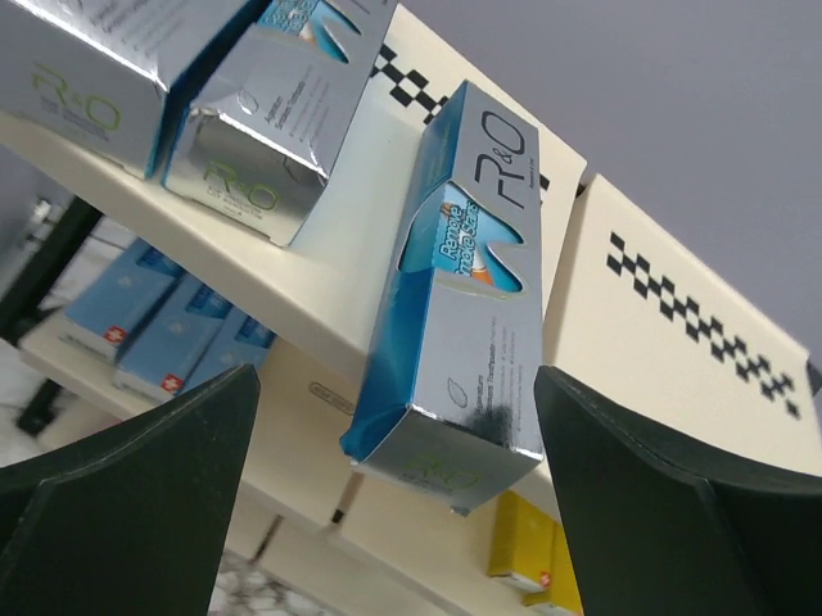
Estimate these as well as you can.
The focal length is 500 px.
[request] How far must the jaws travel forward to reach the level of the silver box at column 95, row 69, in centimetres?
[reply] approximately 6.3 cm
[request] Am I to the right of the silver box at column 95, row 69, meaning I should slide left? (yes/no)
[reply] yes
